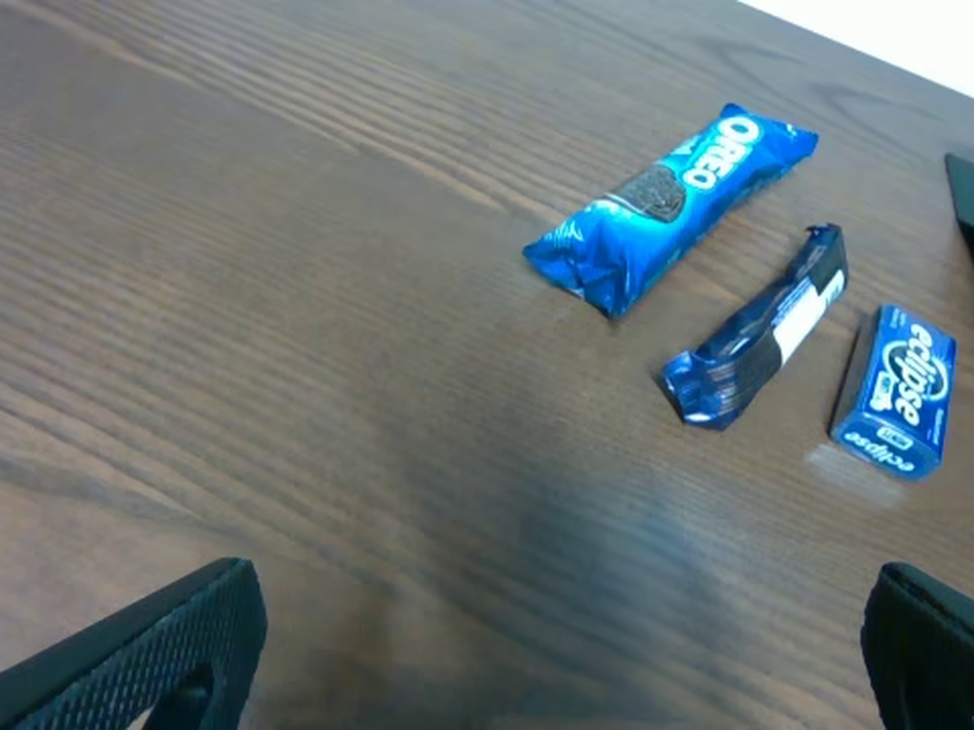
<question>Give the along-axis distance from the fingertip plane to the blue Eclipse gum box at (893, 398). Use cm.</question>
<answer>16.4 cm</answer>
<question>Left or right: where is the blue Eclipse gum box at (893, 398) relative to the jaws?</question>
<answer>right</answer>
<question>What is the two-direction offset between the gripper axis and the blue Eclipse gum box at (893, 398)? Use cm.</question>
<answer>right 13.7 cm, then down 5.8 cm</answer>
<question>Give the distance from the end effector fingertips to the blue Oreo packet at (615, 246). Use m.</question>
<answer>0.184 m</answer>
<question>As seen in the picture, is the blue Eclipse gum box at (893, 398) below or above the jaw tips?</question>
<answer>above</answer>
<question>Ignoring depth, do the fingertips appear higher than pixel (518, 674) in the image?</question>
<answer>yes</answer>
